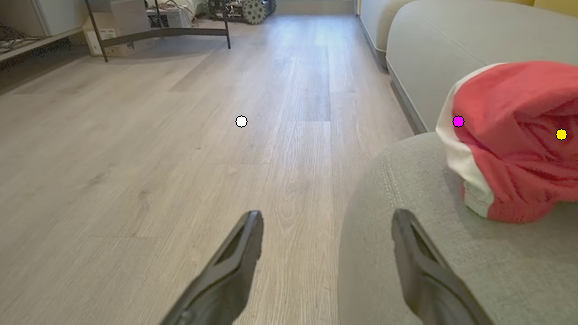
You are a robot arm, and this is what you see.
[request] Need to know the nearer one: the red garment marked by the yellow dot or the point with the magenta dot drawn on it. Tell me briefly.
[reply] The red garment marked by the yellow dot, I think.
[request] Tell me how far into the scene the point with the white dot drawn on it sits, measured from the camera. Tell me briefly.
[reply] The point with the white dot drawn on it sits about 124.8 cm away.
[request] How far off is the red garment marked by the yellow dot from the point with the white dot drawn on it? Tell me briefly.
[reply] Best guess: 112.7 cm.
